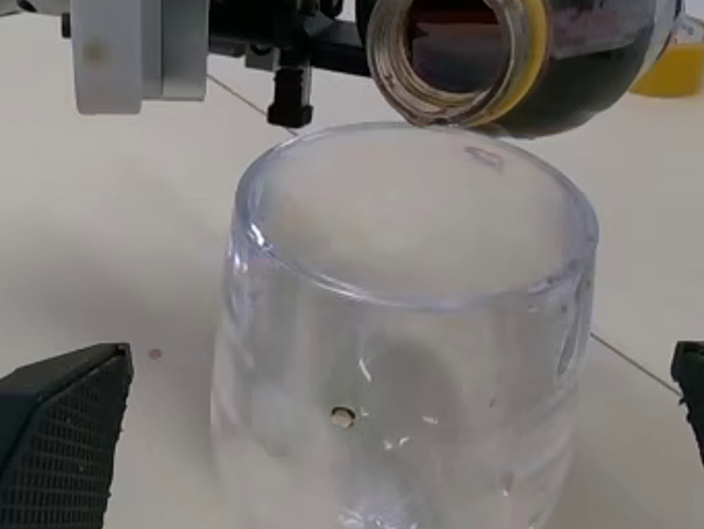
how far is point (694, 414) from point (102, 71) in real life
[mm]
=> It comes to 161 mm.
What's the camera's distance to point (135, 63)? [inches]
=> It's 8.0 in away.
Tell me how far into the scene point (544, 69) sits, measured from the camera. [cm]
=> The depth is 17.6 cm.
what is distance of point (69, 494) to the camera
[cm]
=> About 7.9 cm.
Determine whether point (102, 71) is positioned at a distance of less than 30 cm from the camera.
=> Yes.
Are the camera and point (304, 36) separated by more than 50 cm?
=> No.
